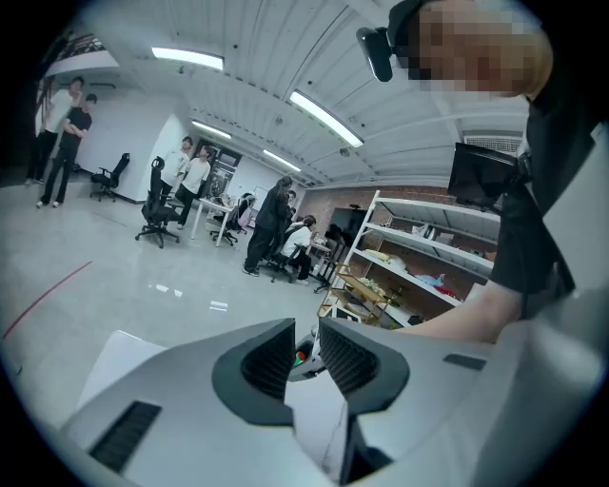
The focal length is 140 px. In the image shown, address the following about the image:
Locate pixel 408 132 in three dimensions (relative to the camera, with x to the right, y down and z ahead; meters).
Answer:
(1.455, -1.634, 1.477)

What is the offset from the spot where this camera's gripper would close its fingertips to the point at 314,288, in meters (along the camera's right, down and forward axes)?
(0.135, 0.767, 2.599)

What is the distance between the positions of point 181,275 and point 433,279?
267.1 cm

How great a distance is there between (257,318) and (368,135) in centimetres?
308.7

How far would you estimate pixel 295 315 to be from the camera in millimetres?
1665

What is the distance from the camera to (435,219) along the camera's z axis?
1.516 meters

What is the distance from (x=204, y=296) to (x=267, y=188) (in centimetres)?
485.8

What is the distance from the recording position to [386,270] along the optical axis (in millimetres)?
2154

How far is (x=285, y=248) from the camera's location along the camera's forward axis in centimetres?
232.3

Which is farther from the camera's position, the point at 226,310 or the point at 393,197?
the point at 393,197

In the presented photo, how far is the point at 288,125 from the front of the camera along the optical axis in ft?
8.380

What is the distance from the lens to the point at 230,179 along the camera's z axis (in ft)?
15.510

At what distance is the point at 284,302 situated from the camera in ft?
5.952

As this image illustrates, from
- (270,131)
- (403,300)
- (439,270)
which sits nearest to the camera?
(439,270)

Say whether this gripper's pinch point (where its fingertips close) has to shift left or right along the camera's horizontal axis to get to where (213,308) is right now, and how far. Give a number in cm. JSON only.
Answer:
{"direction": "left", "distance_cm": 88.7}

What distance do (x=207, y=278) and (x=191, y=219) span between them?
279.5 cm

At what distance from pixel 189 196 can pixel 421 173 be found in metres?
4.482

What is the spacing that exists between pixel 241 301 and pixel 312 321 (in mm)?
893

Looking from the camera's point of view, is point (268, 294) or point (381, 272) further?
point (381, 272)

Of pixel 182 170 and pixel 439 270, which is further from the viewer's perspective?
pixel 182 170

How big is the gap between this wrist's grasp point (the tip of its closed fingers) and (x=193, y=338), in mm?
1228

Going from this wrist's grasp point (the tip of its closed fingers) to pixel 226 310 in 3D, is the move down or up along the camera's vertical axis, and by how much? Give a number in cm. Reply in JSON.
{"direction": "down", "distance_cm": 56.9}

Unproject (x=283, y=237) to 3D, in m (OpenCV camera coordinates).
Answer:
(-0.386, -0.145, 2.285)

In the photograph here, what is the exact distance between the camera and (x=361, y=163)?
2811 millimetres

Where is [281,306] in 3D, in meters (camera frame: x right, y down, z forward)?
(-0.324, 0.759, 1.708)

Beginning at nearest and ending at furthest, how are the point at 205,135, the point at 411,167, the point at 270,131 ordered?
the point at 411,167 → the point at 270,131 → the point at 205,135

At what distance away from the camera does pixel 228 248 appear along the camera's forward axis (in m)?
2.688
